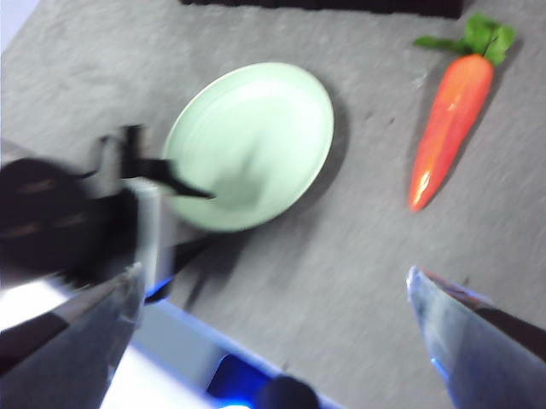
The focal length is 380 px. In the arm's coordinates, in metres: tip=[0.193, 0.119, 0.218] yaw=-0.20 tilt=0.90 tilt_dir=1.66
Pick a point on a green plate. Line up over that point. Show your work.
Green plate: at (249, 142)
Where the gripper would land: (365, 349)
Error right in the image ≈ -0.107 m
Error up in the image ≈ 0.221 m
Image right, in the arm's axes = (cos(yaw), sin(yaw)) = (cos(-0.20), sin(-0.20)) = (0.980, -0.199)
Image up, in the arm's axes = (-sin(yaw), cos(yaw)) = (0.199, 0.980)
Move = error right × image right + error up × image up = -0.107 × (0.980, -0.199) + 0.221 × (0.199, 0.980) = (-0.061, 0.238) m
Target = tip + move = (0.193, 0.119) + (-0.061, 0.238) = (0.132, 0.357) m
Distance to move = √((-0.061)² + 0.238²) = 0.246 m
Lined up before the move (within 0.02 m)? 0.246 ≥ 0.02, so no
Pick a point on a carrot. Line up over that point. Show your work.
Carrot: at (465, 85)
Where the gripper would land: (365, 349)
Error right in the image ≈ 0.110 m
Error up in the image ≈ 0.200 m
Image right, in the arm's axes = (cos(yaw), sin(yaw)) = (cos(-0.20), sin(-0.20)) = (0.980, -0.199)
Image up, in the arm's axes = (-sin(yaw), cos(yaw)) = (0.199, 0.980)
Move = error right × image right + error up × image up = 0.110 × (0.980, -0.199) + 0.200 × (0.199, 0.980) = (0.148, 0.174) m
Target = tip + move = (0.193, 0.119) + (0.148, 0.174) = (0.341, 0.293) m
Distance to move = √(0.148² + 0.174²) = 0.228 m
Lined up before the move (within 0.02 m)? 0.228 ≥ 0.02, so no
